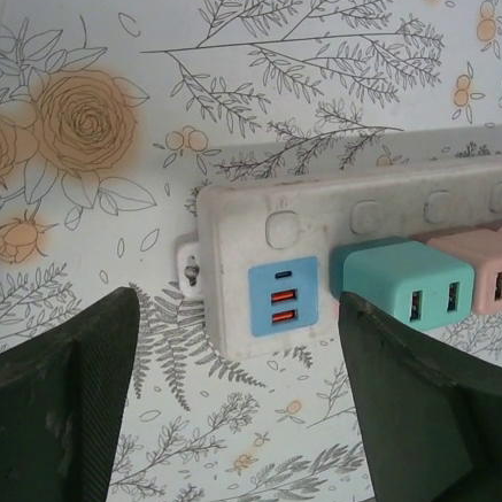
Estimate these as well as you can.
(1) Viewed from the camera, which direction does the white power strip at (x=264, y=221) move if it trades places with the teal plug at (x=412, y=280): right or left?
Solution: right
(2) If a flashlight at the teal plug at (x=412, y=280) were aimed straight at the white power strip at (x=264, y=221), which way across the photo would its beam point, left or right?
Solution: left
